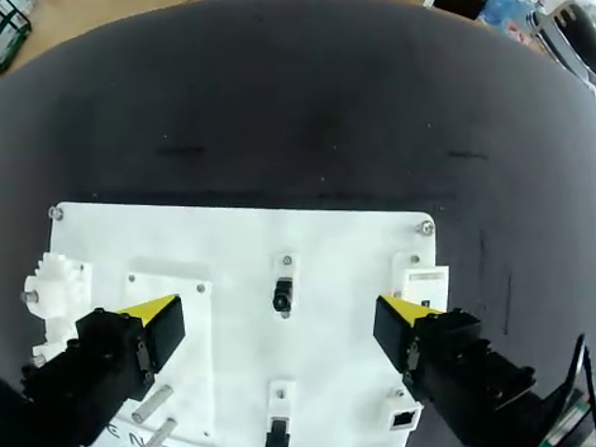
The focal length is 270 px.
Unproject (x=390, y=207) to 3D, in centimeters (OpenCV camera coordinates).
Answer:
(6.1, -1.0, 16.9)

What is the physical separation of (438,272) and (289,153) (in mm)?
119

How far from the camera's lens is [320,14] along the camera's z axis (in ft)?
0.62

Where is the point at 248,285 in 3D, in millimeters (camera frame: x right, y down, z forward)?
(-29, 37, 154)

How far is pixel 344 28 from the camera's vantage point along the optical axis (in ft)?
0.61

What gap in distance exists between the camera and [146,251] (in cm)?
15.6

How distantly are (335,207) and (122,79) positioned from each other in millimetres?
222

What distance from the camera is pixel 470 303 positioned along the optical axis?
16.1cm

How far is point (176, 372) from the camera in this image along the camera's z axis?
5.53 inches

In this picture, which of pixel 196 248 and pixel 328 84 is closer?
pixel 196 248

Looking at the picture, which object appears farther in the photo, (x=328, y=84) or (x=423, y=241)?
(x=328, y=84)

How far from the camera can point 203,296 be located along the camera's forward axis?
0.483 feet

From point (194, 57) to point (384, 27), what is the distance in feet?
0.57

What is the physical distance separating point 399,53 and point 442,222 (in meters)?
0.14

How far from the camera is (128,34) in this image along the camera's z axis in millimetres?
188

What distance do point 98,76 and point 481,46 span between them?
0.40 metres

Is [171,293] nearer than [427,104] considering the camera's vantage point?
Yes

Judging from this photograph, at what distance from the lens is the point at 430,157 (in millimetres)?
173

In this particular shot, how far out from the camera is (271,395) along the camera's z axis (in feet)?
0.47

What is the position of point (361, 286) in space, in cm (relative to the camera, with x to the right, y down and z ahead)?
(3.8, 3.8, 15.4)

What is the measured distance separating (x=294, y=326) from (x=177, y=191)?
11.6cm
